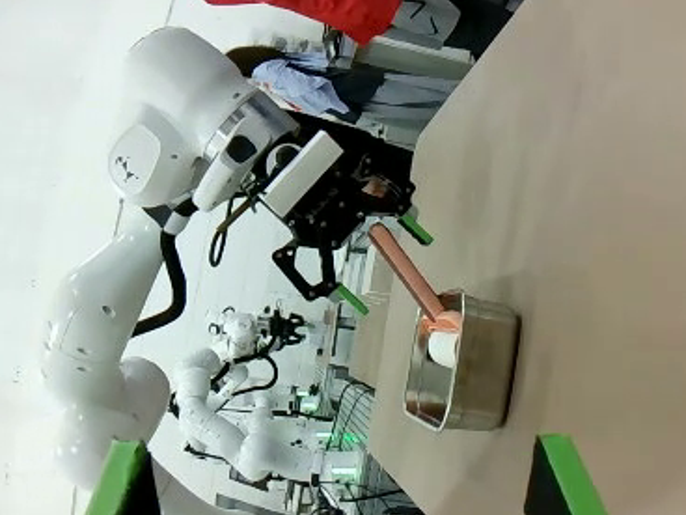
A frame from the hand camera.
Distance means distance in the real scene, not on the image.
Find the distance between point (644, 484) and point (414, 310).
26.5 in.
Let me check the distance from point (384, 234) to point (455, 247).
9.0 in.
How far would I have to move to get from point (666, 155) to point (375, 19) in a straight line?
83.6 in.
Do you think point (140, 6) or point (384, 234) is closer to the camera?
Point (384, 234).
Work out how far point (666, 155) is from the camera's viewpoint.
15.0 in.
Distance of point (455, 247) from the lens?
33.3 in.
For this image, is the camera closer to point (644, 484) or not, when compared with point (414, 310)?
Yes.
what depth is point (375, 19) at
92.4 in.
